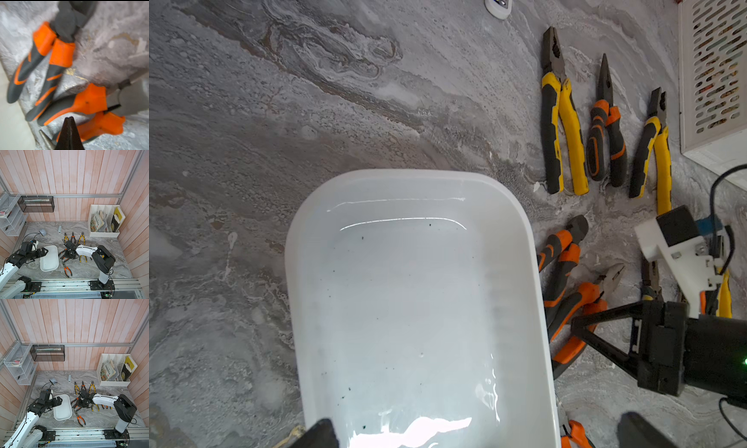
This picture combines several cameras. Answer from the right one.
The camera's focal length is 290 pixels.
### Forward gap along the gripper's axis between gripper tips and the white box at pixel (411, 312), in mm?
129 mm

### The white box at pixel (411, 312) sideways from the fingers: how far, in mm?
Left 54 mm

